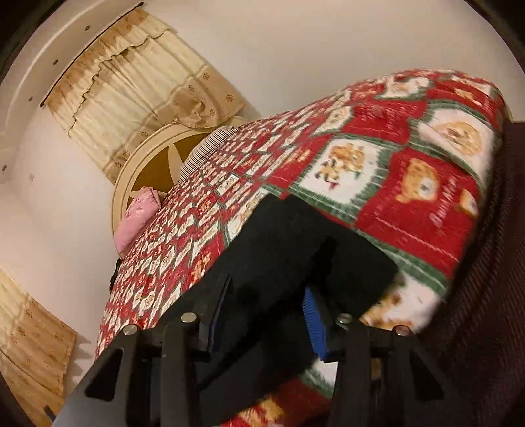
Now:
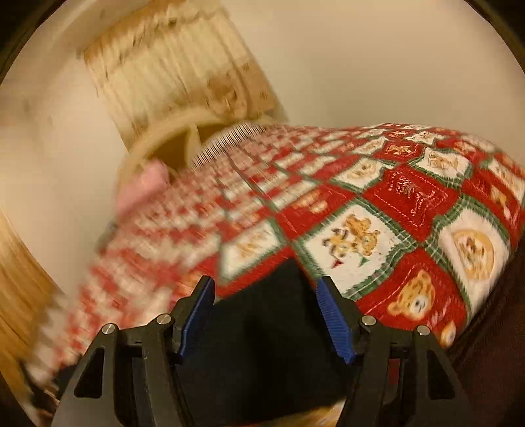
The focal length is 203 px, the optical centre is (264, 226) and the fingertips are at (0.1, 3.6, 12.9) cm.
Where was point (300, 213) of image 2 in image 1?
[289, 167]
